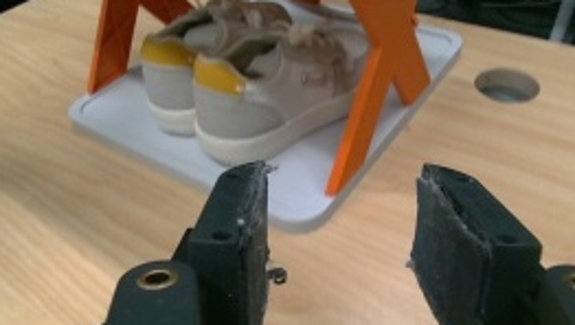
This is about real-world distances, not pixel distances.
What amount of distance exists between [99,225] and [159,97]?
0.096 m

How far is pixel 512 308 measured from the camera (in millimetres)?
74

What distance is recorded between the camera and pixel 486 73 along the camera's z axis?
39.7 centimetres

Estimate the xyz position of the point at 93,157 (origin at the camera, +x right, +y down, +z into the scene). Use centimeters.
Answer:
(-14.4, -0.4, 36.0)

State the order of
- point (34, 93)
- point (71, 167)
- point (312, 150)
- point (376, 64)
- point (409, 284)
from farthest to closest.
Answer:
point (34, 93) > point (71, 167) > point (312, 150) > point (376, 64) > point (409, 284)

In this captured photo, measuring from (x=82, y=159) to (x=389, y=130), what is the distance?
226 millimetres

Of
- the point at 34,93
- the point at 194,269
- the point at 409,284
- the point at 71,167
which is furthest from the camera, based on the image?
the point at 34,93

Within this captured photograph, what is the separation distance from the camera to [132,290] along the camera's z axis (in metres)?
0.068

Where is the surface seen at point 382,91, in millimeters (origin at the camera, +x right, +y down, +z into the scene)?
(58, -43, 291)

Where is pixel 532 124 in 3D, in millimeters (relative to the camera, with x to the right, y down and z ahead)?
(178, -28, 341)

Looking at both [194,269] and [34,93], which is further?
[34,93]

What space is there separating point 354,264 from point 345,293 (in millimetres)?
20

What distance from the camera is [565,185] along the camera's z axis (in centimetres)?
29.4

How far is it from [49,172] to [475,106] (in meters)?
0.320

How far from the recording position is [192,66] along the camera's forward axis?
1.061 ft

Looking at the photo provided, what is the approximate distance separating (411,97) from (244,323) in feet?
0.954

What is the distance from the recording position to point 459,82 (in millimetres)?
387

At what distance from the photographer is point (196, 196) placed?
12.50 inches

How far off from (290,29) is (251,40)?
3.1 cm

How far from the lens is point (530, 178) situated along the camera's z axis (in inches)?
11.84

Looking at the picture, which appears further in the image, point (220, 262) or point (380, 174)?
point (380, 174)

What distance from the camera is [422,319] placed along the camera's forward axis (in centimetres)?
23.7

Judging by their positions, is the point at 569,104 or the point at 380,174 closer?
the point at 380,174
